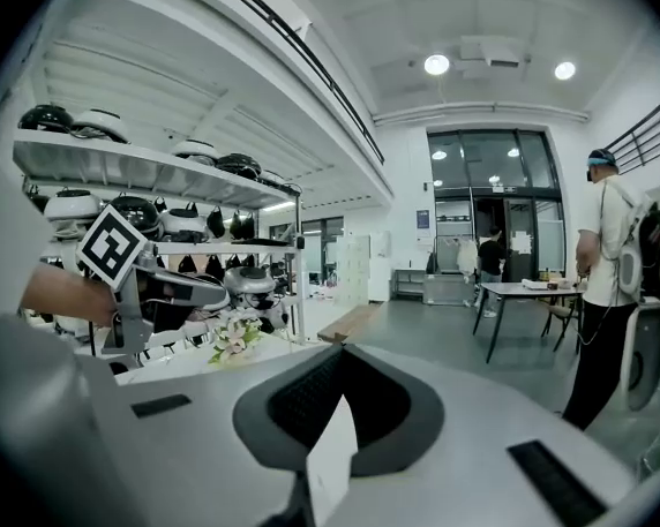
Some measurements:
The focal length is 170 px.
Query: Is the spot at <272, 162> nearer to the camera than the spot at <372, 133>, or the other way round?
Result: the spot at <272, 162>
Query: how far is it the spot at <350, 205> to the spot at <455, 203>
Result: approximately 277cm
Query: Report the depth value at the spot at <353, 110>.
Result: approximately 259cm
